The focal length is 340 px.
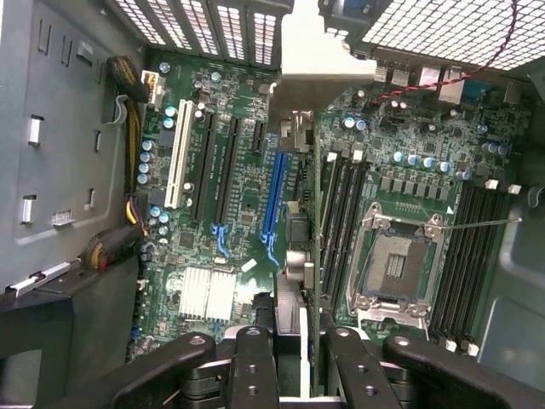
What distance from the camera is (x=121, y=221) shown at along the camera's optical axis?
0.275 m

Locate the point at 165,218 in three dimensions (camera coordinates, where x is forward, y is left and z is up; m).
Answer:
(0.275, 0.087, -0.008)

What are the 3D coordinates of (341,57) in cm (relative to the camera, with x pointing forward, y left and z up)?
(8.2, -1.7, 3.7)

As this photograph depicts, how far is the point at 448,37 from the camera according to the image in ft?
0.683

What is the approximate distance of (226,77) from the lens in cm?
27.3

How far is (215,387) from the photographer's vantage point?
9.8cm

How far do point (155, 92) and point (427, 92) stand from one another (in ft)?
0.686

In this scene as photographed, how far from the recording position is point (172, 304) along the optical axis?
290 millimetres

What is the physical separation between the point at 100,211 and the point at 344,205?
0.190m

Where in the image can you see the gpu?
(308, 171)

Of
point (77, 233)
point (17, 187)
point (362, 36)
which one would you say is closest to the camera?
point (17, 187)

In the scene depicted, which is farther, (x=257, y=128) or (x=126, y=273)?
(x=257, y=128)

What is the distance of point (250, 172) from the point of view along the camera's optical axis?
11.06 inches

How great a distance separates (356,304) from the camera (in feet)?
0.960

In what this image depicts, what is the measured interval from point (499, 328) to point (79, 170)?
1.143 ft

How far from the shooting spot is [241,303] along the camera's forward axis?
291 mm

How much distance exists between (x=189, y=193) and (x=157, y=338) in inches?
5.15

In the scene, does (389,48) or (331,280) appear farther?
(331,280)
